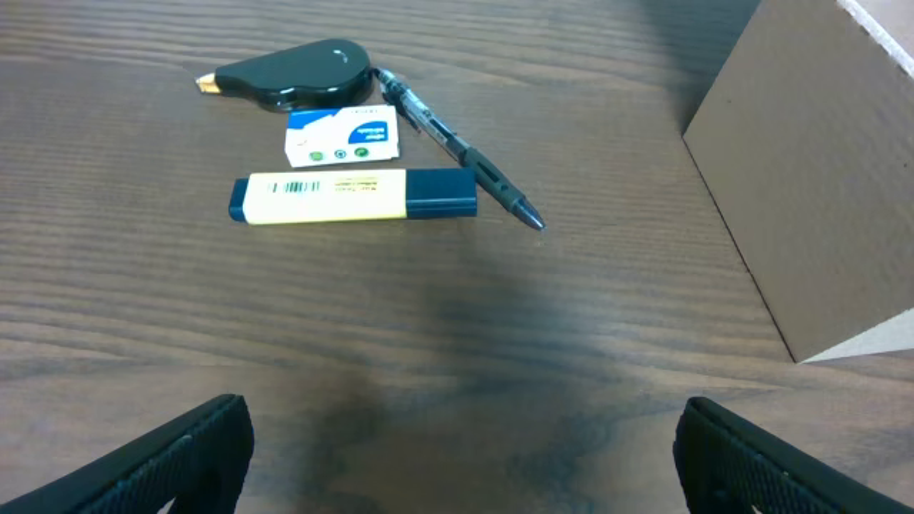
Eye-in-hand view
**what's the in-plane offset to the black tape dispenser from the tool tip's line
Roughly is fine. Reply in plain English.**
8 centimetres left and 5 centimetres up to line up with the black tape dispenser.

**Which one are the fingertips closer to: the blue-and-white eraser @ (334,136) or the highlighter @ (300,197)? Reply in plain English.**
That's the highlighter.

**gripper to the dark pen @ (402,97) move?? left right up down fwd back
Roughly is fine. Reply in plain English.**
You'd move 3 centimetres left, 4 centimetres up and 20 centimetres forward.

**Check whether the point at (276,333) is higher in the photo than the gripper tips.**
Yes.

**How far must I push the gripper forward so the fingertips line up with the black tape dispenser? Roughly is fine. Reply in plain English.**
20 centimetres.

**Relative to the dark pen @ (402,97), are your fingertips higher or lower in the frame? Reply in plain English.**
In the frame, the fingertips appear lower than the dark pen @ (402,97).

